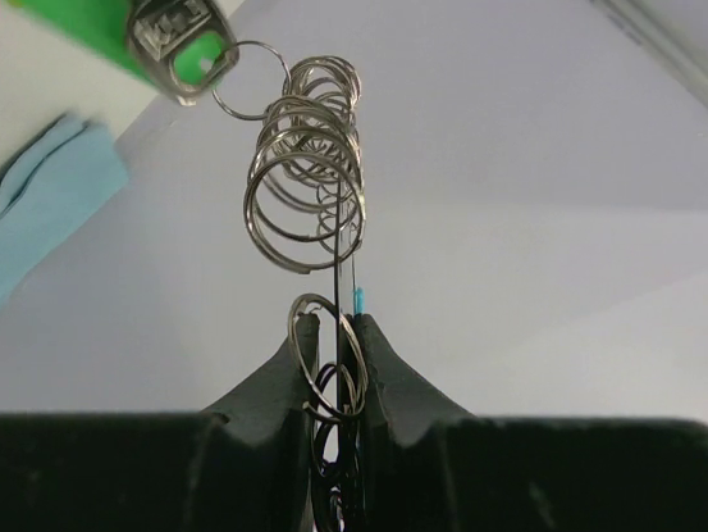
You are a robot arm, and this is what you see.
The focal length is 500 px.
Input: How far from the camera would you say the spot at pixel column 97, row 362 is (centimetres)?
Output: Maybe 63.2 centimetres.
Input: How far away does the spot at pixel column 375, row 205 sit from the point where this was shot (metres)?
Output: Around 0.695 metres.
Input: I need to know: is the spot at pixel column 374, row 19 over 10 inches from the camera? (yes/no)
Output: Yes
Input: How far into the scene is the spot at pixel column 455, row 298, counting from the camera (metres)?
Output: 0.704 metres, roughly.
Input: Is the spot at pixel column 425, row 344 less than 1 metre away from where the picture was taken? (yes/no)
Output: Yes
